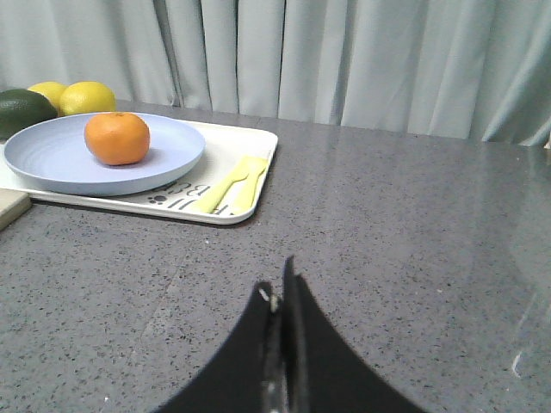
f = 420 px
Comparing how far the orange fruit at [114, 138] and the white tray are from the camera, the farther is the white tray.
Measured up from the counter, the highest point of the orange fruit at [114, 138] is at 6 centimetres.
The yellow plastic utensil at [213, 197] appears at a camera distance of 47 centimetres.
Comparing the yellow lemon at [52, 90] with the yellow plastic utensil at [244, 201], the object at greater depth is the yellow lemon.
